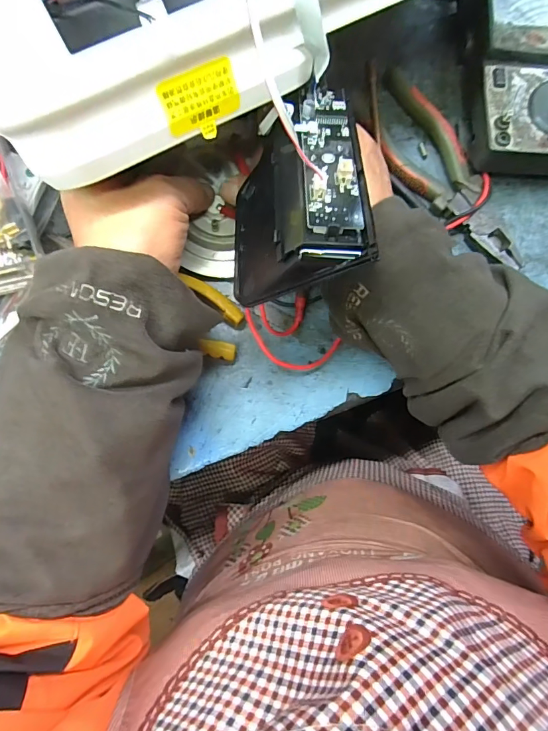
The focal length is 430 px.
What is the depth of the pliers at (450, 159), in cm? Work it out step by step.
Edge pixels: (368, 64), (519, 269)
True span across the line of sight ≈ 20.4 cm
Span in the image = √((519 − 368)² + (269 − 64)²) = 255 px
Depth = focal length × true span / span in the image = 430 × 20.4 / 255 = 34.4 cm
